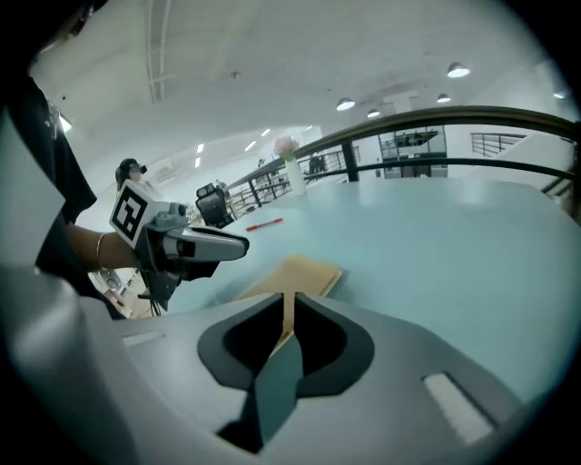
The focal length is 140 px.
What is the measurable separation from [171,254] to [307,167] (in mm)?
5573

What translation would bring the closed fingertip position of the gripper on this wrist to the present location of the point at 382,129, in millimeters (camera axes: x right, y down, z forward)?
(450, -524, 392)

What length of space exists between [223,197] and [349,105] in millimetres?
3881

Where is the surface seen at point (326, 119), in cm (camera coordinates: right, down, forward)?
(141.8, -416.4, 437.7)

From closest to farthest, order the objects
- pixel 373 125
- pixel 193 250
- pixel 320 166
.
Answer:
pixel 193 250 → pixel 373 125 → pixel 320 166

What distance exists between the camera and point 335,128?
487.8 cm

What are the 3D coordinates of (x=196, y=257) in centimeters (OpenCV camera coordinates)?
(-10.4, 3.2, 13.7)

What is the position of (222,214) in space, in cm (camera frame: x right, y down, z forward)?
(-102.9, -21.8, 203.1)

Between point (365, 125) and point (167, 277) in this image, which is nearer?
point (167, 277)

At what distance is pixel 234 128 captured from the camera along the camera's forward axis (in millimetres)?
2776

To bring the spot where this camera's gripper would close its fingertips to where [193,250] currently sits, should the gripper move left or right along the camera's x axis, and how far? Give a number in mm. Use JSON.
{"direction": "left", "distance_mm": 99}

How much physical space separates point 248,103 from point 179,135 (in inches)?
70.68

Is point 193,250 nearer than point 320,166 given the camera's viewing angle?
Yes

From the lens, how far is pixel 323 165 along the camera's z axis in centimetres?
516.2

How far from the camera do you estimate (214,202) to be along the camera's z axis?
2002mm

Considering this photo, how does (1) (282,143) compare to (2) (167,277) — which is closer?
(2) (167,277)

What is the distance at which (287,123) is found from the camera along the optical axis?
3.569 meters

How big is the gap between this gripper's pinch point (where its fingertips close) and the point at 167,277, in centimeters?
15.5

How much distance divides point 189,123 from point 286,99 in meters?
2.725

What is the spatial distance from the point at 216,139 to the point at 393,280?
373.4cm

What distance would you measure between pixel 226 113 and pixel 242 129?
0.562 m

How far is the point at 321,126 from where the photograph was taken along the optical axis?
4456 mm

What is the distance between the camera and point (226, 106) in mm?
2390

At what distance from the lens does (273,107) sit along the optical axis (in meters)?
3.066

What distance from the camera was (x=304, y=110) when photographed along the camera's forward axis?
367.0 cm

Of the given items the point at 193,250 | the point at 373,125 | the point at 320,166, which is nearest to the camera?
the point at 193,250
